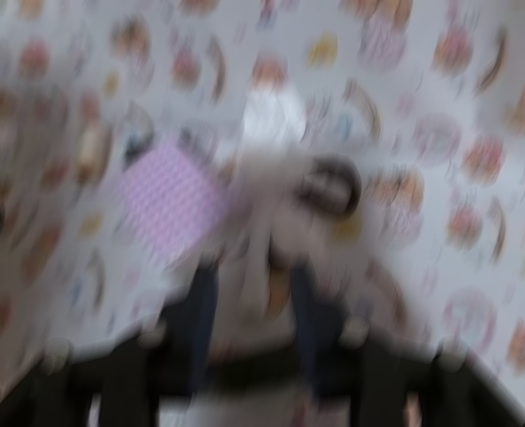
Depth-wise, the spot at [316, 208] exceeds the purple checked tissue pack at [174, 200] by 2.6 centimeters.
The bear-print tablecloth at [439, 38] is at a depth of 13.5 centimeters.
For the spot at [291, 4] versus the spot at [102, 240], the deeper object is the spot at [102, 240].
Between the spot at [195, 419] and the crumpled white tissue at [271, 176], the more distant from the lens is the crumpled white tissue at [271, 176].
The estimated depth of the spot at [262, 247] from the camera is 16.7 centimeters.
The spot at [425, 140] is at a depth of 18.5 centimeters.
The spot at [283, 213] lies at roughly 17.9 centimeters from the camera.
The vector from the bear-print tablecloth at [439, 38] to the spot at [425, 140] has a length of 6.8 centimeters.
